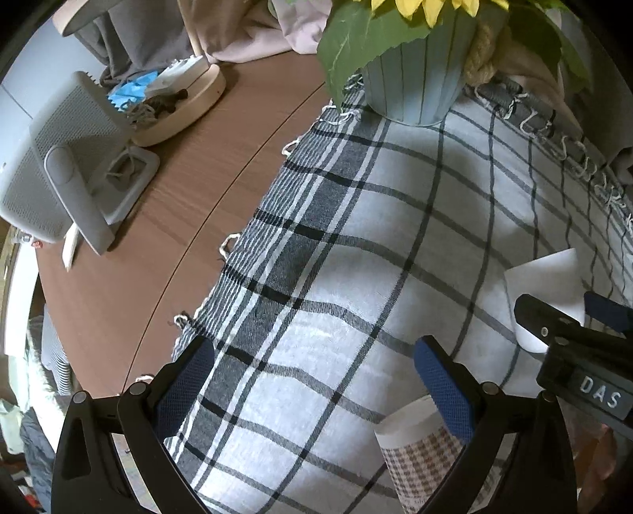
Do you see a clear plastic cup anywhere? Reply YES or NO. NO.
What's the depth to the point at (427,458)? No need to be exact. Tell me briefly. About 9 cm.
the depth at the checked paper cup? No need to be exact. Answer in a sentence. I'd say 9 cm.
